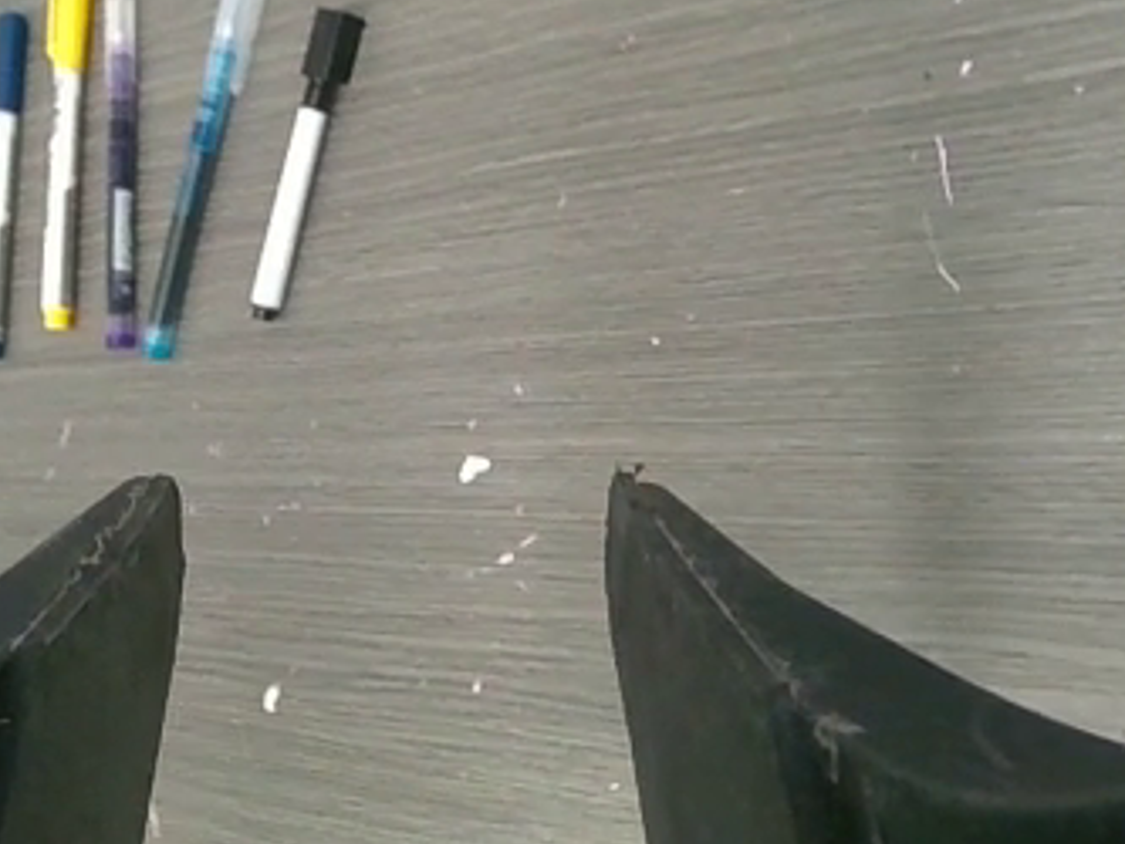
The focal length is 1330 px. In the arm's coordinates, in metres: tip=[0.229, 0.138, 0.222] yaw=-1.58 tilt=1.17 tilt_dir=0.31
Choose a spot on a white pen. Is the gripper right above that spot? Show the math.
White pen: at (332, 52)
Spot straight below the gripper: (920, 549)
Offset right in the image ~ -0.166 m
Offset up in the image ~ 0.161 m
Image right, in the arm's axes = (cos(yaw), sin(yaw)) = (cos(-1.58), sin(-1.58)) = (-0.009, -1.000)
Image up, in the arm's axes = (-sin(yaw), cos(yaw)) = (1.000, -0.009)
Move = offset right * image right + offset up * image up = -0.166 * (-0.009, -1.000) + 0.161 * (1.000, -0.009) = (0.162, 0.165) m
Target = tip + move = (0.229, 0.138) + (0.162, 0.165) = (0.391, 0.303) m
Length of the move = sqrt(0.162**2 + 0.165**2) = 0.231 m
Lined up (within 0.02 m)? 0.231 >= 0.02, so no
